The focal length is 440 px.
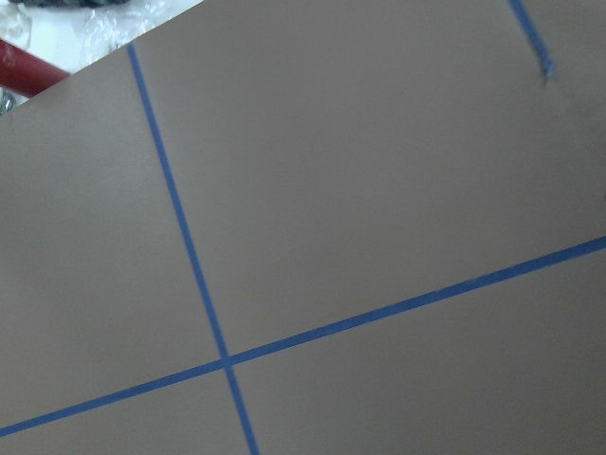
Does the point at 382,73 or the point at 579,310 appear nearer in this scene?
the point at 579,310

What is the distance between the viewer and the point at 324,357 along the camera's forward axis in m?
0.439

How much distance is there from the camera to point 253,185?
47.4 cm

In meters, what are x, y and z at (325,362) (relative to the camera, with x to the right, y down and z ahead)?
(0.022, 0.132, 0.439)

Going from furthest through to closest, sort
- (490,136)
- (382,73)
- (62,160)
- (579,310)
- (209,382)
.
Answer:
(62,160) → (209,382) → (382,73) → (490,136) → (579,310)

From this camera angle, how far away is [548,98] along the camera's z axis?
39.7 cm

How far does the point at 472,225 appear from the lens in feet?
1.340

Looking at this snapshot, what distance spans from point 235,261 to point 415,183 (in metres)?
0.203

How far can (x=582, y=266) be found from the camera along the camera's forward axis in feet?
1.248

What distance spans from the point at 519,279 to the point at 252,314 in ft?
0.856

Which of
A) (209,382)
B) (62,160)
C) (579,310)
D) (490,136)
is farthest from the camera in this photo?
(62,160)

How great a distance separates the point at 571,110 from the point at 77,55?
2.143 feet

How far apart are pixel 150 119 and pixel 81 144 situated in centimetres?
10.0

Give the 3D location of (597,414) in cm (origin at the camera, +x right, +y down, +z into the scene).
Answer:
(24.9, 15.6, 37.0)

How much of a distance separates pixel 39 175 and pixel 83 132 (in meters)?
0.085

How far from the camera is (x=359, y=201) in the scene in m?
0.440

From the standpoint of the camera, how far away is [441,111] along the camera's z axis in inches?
16.65

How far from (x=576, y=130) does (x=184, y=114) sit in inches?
15.69

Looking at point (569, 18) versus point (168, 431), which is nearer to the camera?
point (569, 18)

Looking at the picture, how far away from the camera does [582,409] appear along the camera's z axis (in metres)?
0.373

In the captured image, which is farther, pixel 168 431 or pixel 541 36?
pixel 168 431

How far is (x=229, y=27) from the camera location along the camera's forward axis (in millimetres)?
496

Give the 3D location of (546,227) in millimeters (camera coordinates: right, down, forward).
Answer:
(216, -2, 390)
